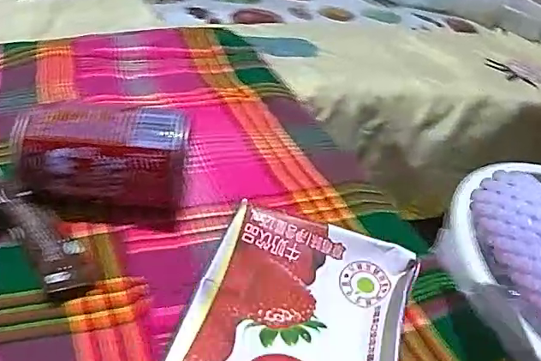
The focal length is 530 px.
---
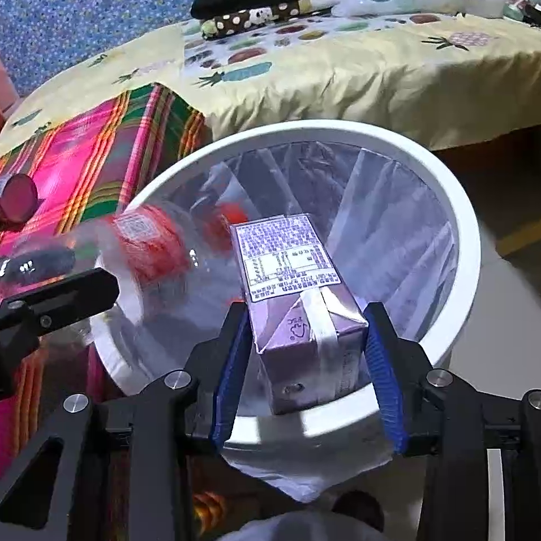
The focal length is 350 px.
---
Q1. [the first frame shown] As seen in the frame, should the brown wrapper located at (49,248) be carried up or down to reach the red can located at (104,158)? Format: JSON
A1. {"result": "up"}

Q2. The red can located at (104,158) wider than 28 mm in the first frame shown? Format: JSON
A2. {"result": true}

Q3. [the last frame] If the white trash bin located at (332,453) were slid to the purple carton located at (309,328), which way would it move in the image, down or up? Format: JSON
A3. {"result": "up"}

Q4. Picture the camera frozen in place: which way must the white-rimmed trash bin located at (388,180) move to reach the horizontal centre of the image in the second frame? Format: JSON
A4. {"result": "left"}

